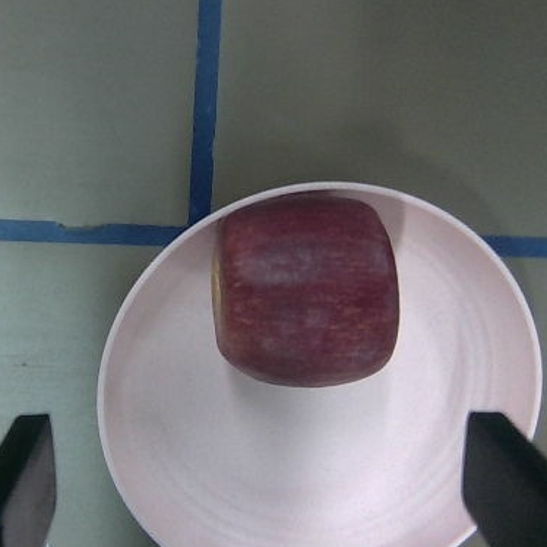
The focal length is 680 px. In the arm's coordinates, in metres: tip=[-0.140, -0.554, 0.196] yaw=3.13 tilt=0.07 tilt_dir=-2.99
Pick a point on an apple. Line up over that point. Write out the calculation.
Apple: at (306, 291)
Spot straight below the gripper: (229, 330)
Gap right in the picture ≈ 0.026 m
Gap up in the picture ≈ 0.015 m
Picture right, in the arm's axes = (cos(yaw), sin(yaw)) = (cos(3.13), sin(3.13)) = (-1.000, 0.012)
Picture up, in the arm's axes = (-sin(yaw), cos(yaw)) = (-0.012, -1.000)
Move = gap right * picture right + gap up * picture up = 0.026 * (-1.000, 0.012) + 0.015 * (-0.012, -1.000) = (-0.026, -0.015) m
Target = tip + move = (-0.140, -0.554) + (-0.026, -0.015) = (-0.166, -0.569) m
Length of the move = sqrt((-0.026)^2 + (-0.015)^2) = 0.030 m
Already lined up (within 0.02 m)? 0.030 >= 0.02, so no
